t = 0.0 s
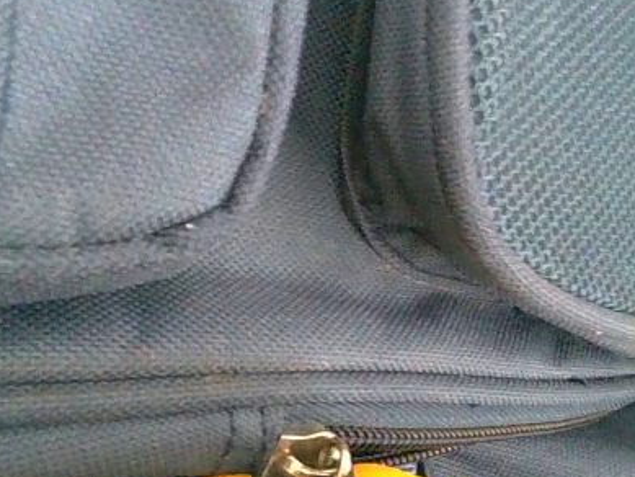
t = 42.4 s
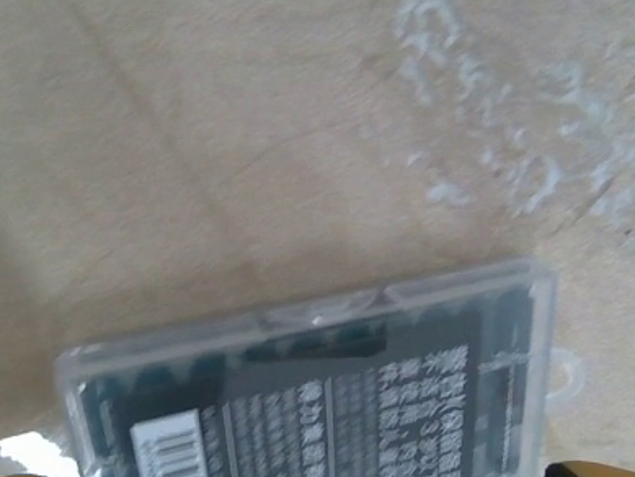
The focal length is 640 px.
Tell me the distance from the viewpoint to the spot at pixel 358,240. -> about 11.4 cm
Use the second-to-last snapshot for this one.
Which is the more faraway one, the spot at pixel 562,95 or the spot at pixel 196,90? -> the spot at pixel 562,95
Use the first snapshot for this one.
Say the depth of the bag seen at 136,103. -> about 6.5 cm
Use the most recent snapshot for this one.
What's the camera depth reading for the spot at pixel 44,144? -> about 9.1 cm
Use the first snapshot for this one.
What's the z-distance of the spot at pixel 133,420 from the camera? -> about 7.4 cm
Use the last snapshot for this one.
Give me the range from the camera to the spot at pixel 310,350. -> about 10.8 cm
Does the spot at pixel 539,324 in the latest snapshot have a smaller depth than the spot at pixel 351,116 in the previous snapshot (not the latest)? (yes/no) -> no
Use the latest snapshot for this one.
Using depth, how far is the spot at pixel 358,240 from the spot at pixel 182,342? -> about 3.5 cm
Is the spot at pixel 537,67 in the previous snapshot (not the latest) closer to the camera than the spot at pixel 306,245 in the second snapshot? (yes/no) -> yes
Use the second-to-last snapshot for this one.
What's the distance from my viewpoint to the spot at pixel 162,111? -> about 6.6 cm
